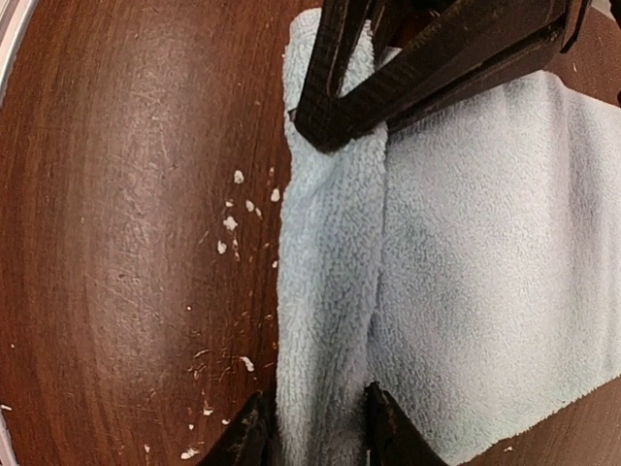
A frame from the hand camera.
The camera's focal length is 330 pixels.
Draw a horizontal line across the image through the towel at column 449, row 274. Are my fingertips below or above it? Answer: below
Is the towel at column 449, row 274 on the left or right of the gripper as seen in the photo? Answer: right
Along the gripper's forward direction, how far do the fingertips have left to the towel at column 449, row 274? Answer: 3.3 cm
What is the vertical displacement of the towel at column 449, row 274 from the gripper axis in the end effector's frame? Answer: 2.8 cm up
